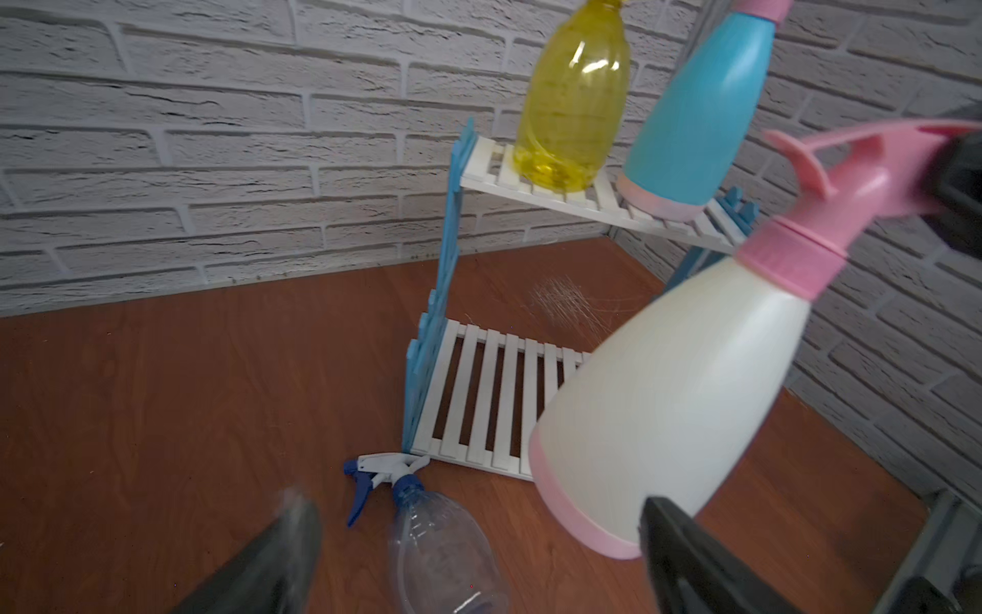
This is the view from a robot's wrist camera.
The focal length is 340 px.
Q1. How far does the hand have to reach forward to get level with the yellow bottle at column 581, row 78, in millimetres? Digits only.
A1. 230

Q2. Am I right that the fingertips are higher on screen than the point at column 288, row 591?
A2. yes

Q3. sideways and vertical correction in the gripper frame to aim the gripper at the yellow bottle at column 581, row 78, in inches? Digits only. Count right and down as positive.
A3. [+2.8, -4.7]

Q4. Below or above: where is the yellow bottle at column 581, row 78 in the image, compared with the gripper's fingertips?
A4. above

